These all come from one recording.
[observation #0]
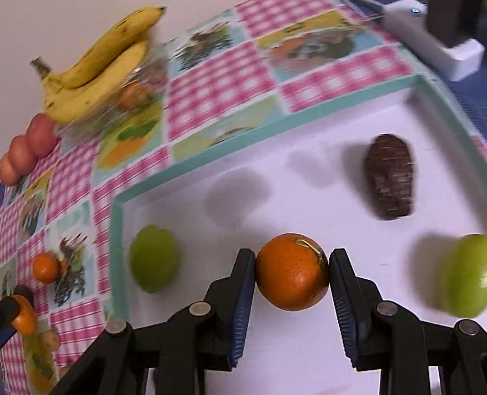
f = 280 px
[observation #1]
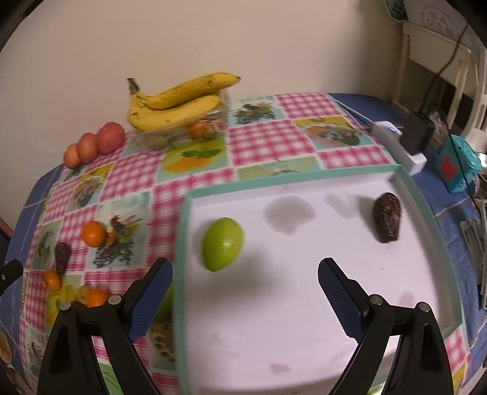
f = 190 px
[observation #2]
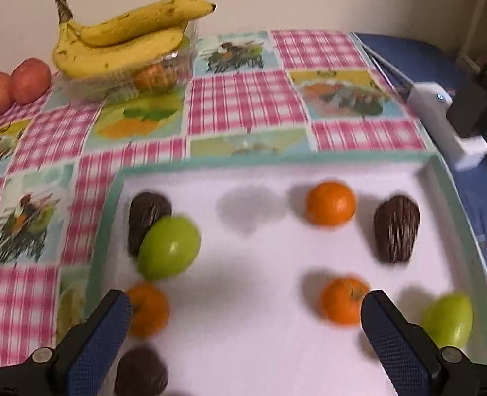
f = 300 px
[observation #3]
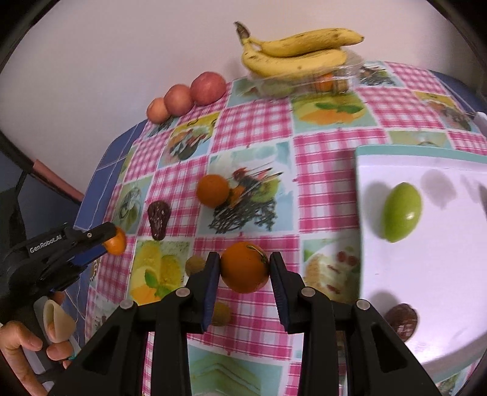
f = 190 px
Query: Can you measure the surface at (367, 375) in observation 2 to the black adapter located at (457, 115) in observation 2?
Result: approx. 0.267 m
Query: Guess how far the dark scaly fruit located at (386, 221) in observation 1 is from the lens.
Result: approx. 0.165 m
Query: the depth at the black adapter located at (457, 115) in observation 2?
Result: approx. 0.247 m
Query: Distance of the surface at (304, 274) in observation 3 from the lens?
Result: approx. 0.156 m
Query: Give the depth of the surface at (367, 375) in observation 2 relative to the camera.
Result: approx. 0.164 m
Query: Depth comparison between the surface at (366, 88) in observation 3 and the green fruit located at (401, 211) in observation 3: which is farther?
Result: the surface at (366, 88) in observation 3
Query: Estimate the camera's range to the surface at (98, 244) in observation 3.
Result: approx. 0.150 m
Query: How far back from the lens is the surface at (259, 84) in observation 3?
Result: approx. 0.239 m
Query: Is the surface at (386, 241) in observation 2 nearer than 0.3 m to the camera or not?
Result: yes
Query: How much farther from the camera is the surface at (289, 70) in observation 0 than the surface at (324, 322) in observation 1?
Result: 0.113 m
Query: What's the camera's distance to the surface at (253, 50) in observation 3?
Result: approx. 0.213 m
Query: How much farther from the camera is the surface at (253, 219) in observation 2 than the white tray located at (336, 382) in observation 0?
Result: 0.095 m
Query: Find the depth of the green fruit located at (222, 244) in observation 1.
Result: approx. 0.168 m
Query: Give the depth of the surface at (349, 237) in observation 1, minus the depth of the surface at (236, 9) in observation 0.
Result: -0.176 m
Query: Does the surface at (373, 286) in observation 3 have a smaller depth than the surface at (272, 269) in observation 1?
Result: yes
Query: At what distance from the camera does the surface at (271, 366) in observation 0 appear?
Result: approx. 0.163 m
